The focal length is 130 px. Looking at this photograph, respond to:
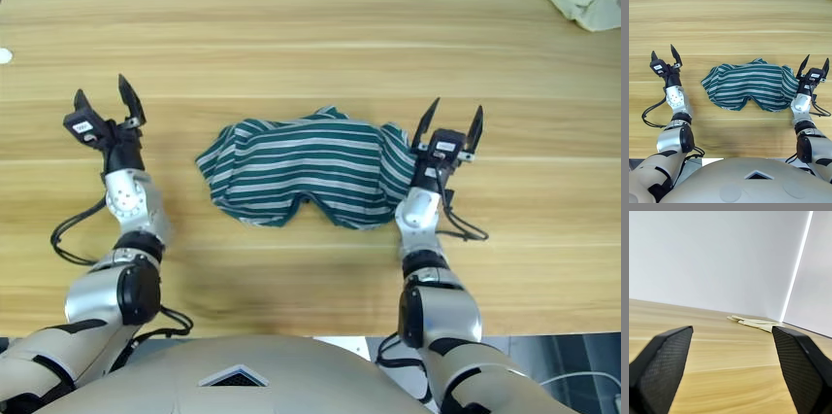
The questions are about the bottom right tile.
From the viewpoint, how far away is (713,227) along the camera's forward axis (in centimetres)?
60.9

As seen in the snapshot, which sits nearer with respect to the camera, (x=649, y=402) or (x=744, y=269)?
(x=649, y=402)

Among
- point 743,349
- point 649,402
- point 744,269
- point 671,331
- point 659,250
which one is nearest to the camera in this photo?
point 649,402

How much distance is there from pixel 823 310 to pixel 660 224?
90.6 cm

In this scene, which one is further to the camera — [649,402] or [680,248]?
[680,248]

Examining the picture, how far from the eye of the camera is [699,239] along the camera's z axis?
59.1 centimetres

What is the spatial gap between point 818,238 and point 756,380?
3.149ft

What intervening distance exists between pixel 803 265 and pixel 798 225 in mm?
240

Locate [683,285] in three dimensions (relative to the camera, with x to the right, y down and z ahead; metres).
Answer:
(-0.224, -0.128, 0.601)

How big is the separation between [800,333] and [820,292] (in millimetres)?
867

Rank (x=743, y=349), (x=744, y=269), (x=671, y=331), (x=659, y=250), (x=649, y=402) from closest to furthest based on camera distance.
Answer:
(x=649, y=402) < (x=671, y=331) < (x=743, y=349) < (x=659, y=250) < (x=744, y=269)

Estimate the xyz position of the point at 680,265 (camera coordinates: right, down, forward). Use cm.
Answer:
(-22.5, -21.1, 57.6)

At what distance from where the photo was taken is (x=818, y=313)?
0.79m

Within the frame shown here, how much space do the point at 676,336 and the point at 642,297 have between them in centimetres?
58.0

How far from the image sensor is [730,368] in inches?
8.24

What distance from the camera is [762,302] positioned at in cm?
85.5

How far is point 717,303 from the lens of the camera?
712mm

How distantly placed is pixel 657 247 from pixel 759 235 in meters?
0.54

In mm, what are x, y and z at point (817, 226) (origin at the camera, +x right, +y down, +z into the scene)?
(521, -518, 833)

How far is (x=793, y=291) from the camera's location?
912 millimetres

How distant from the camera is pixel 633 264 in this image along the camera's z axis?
49.0 cm

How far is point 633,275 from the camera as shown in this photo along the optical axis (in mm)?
497

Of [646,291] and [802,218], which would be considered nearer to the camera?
[646,291]
